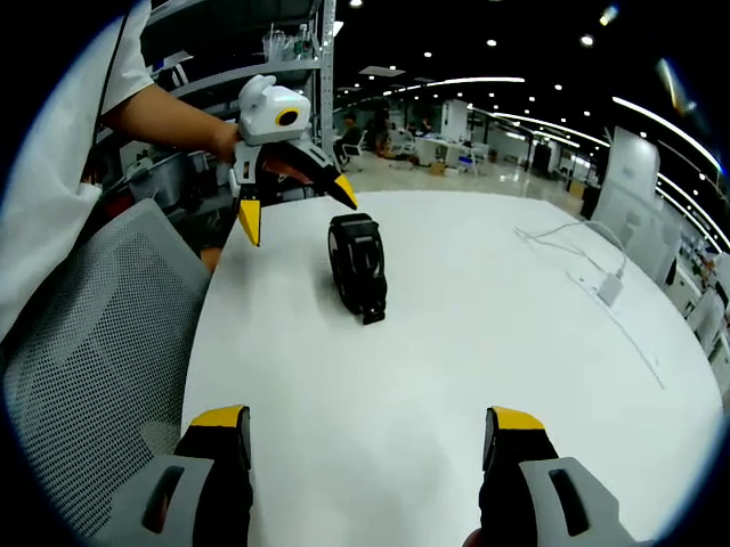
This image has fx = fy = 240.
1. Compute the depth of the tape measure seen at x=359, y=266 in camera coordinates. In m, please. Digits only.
0.230
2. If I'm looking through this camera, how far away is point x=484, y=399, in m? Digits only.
0.165
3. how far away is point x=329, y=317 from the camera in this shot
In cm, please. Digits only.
24.4
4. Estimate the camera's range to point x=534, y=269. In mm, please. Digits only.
306
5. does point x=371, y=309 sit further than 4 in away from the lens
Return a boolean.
true
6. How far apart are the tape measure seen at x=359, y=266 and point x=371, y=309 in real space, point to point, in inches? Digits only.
1.8
